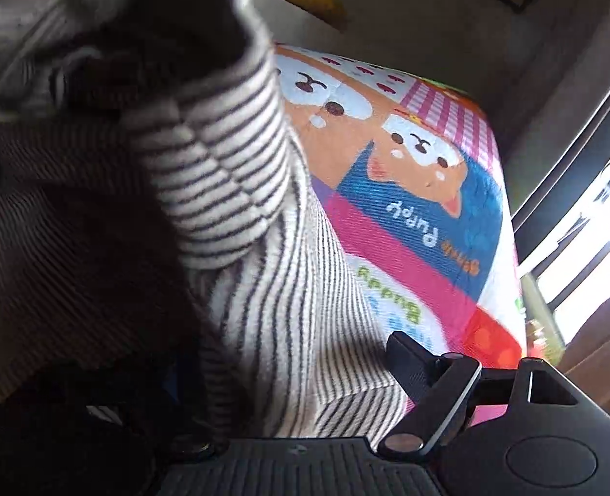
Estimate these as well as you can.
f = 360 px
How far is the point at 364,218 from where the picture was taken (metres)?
0.355

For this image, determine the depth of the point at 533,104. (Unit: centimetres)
61.4

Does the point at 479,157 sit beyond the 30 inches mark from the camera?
No

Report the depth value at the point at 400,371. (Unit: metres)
0.119

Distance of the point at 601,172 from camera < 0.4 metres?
No

